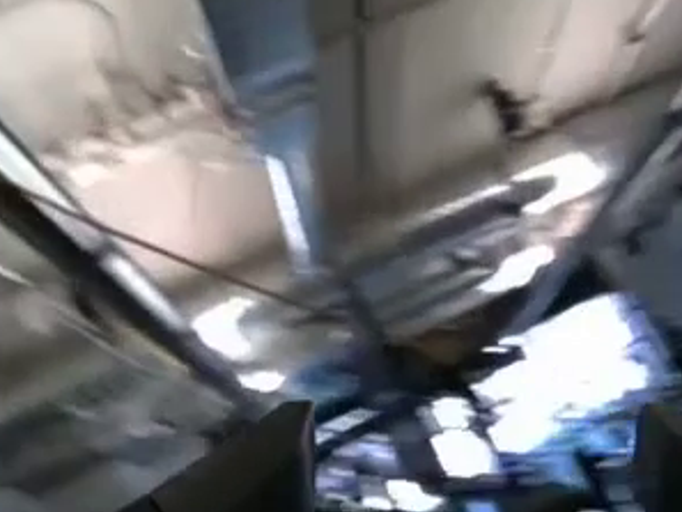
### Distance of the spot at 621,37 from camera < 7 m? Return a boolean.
true

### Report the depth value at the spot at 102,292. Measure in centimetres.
283.2 cm

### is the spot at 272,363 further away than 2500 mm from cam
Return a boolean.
true

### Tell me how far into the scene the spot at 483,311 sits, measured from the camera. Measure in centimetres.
527.2 cm

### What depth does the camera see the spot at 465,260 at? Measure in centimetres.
504.6 cm

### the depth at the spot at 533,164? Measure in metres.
4.677 m

